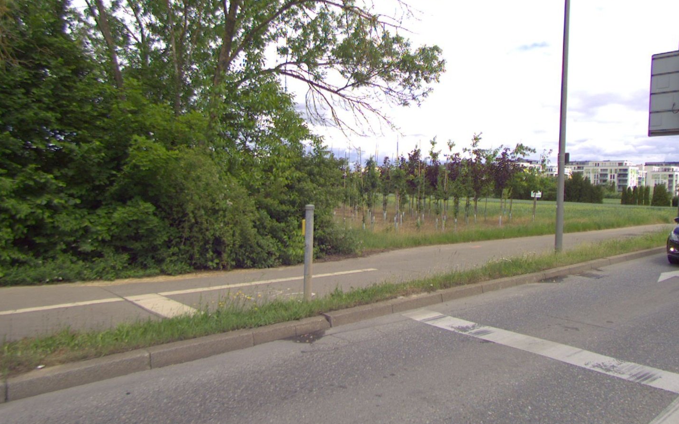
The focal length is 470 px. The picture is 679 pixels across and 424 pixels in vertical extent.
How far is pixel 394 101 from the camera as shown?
14273mm

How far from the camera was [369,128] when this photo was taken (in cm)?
1547

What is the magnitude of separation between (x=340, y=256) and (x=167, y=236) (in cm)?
496

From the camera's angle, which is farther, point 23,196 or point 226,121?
point 226,121

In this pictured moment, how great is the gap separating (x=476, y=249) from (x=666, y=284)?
314 inches

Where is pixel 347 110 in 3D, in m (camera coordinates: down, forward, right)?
(-3.63, 17.34, 0.31)

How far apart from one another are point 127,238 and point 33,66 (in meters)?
3.56

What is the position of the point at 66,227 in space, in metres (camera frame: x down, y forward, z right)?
(0.26, 8.45, -4.85)

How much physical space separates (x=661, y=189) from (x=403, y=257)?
7241cm

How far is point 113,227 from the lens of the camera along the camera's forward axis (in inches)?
376

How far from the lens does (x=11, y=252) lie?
8.05 metres

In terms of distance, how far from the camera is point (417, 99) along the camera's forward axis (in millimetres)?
13886

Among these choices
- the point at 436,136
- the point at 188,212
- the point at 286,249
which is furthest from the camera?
the point at 436,136

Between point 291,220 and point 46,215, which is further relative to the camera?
point 291,220

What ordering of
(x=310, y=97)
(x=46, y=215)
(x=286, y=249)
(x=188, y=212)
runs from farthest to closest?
(x=310, y=97)
(x=286, y=249)
(x=188, y=212)
(x=46, y=215)

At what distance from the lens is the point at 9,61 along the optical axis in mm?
7847

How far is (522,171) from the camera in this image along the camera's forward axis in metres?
31.0

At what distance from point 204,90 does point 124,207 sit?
3.39 meters

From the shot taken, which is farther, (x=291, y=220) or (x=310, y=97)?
(x=310, y=97)

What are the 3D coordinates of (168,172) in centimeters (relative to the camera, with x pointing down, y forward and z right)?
(-76, 930, -336)

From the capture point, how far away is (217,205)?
9.88 metres

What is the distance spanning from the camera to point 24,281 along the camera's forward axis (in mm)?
8123

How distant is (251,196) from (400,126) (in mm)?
5519
